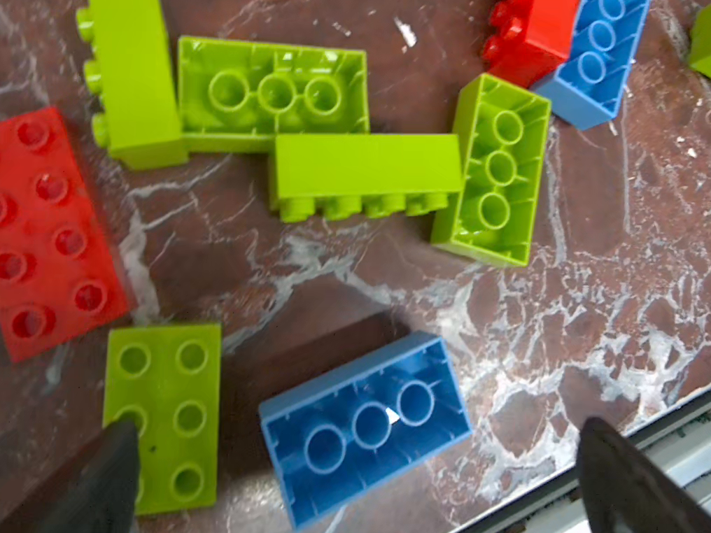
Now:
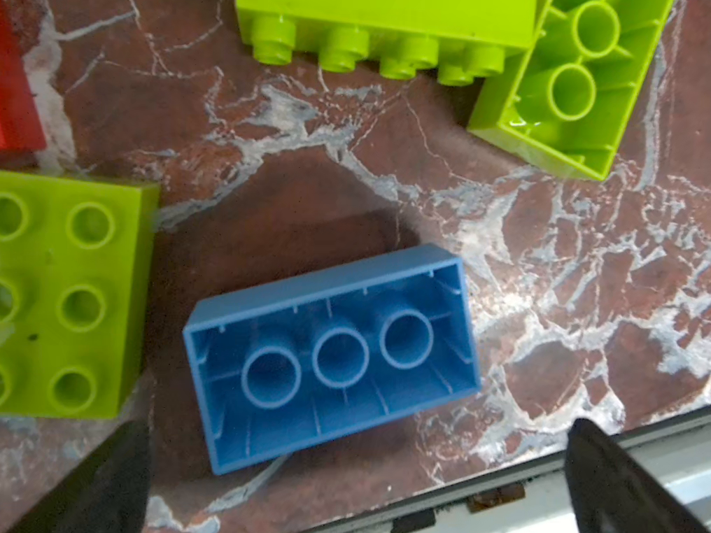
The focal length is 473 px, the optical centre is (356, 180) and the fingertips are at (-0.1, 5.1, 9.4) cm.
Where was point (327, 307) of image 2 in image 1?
[354, 389]
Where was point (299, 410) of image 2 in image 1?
[346, 473]
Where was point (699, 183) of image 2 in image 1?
[597, 254]
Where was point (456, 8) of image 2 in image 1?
[412, 174]
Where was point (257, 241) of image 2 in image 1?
[294, 351]
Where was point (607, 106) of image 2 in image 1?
[518, 215]
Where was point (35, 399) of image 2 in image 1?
[159, 497]
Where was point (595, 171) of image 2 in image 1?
[520, 261]
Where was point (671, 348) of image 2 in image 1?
[607, 381]
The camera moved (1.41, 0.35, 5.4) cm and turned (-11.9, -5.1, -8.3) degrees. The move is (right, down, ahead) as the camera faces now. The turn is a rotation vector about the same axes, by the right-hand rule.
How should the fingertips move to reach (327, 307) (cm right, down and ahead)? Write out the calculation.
Match in image 1: (354, 389)
Lens distortion: small
With the camera's turn undone = (354, 389) rotated by (11.9, 5.1, 8.3) degrees = (374, 281)
Parallax in x = 374 − 327 = 47 px
Pixels from centre = 374 − 356 = 18 px
Depth = (focal length × move right − pixels from centre × move ahead) ÷ parallax = (473 × 1.41 − 18 × 5.4) ÷ 47 = (666.93 − 97.2) ÷ 47 = 569.73 ÷ 47 = 12.1 cm
Right of the camera ≈ -0.7 cm
Down from the camera ≈ 3.0 cm
Offset = (right, down, depth) − fingertips = (-0.7, 3.0, 12.1) − (-0.1, 5.1, 9.4) = (-0.6, -2.1, 2.7) cm
Is that point where the fingertips would close? no
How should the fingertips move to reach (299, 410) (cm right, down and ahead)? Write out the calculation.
Match in image 1: (346, 473)
Lens distortion: small, but non-square pixels can throw off triangulation
Estimated depth ≈ 11.4 cm
Right of the camera ≈ -1.4 cm
Down from the camera ≈ 5.2 cm
Offset = (right, down, depth) − fingertips = (-1.4, 5.2, 11.4) − (-0.1, 5.1, 9.4) = (-1.3, 0.1, 2.0) cm
Is that point where the fingertips would close? no
